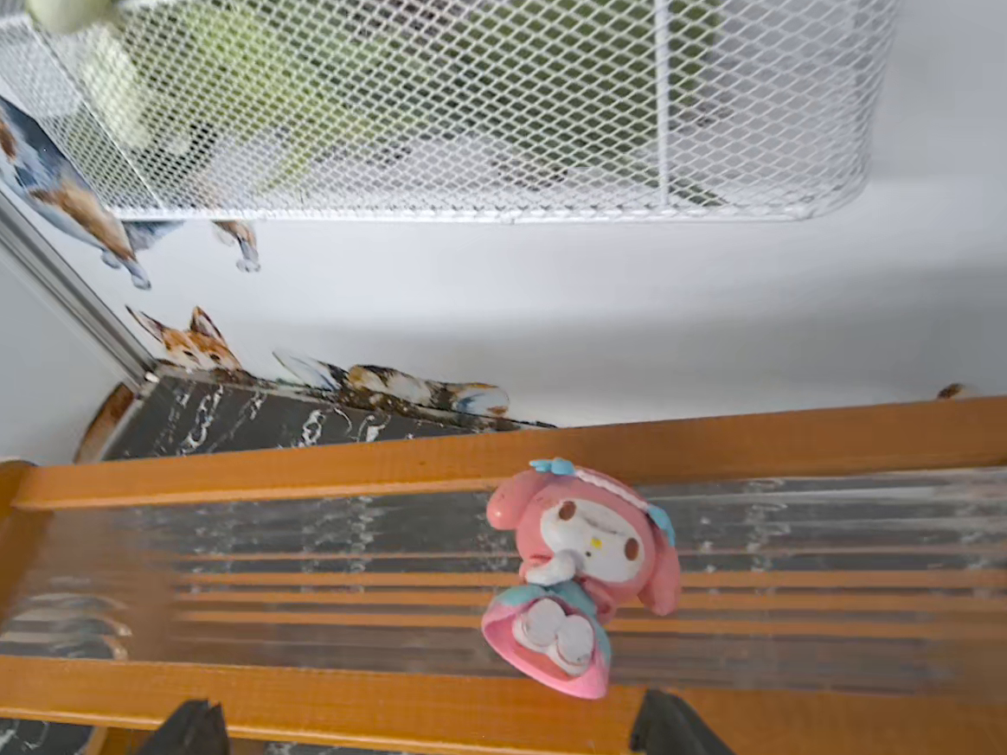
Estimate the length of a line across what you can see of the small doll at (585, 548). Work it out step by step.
Real span ≈ 5.9 cm
Opposite edges: (509, 662), (627, 486)
Apparent span = √((627 − 509)² + (662 − 486)²) = 212 px
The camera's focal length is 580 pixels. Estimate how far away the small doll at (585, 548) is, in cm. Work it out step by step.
Distance from the camera = focal length × real span / apparent span = 580 × 5.9 / 212 = 16.1 cm
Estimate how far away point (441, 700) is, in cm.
18.2
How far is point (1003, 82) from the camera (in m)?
0.262
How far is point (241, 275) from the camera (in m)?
0.600
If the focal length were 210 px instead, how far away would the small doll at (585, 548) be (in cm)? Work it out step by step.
Distance from the camera = focal length × real span / apparent span = 210 × 5.9 / 212 = 5.8 cm
